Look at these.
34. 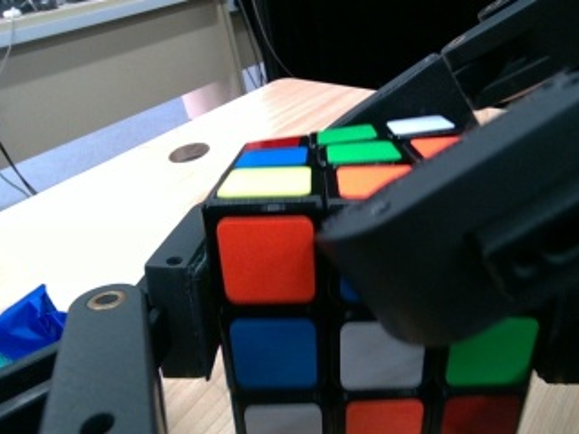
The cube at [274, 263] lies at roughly 6.5 cm from the camera.
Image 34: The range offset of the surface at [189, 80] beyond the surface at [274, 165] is 168.9 cm.
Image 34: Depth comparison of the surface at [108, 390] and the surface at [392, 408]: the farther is the surface at [392, 408].
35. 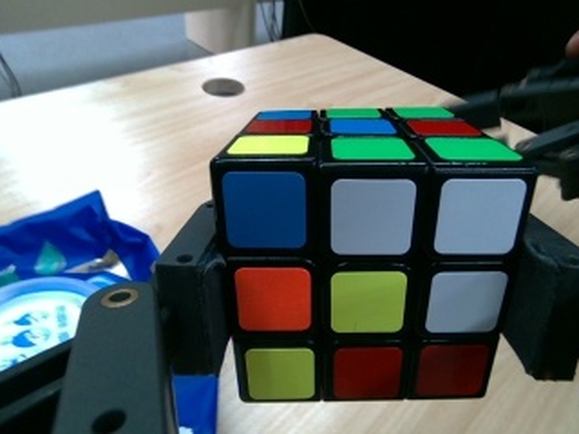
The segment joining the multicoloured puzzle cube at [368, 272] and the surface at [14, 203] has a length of 31.6 cm.
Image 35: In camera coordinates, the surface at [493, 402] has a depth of 21.6 cm.
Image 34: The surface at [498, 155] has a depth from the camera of 4.5 cm.
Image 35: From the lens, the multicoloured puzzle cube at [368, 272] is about 8.0 cm away.
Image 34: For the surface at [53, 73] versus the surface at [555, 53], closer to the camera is the surface at [555, 53].
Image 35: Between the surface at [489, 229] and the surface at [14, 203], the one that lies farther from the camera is the surface at [14, 203].
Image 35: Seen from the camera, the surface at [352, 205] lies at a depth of 7.5 cm.
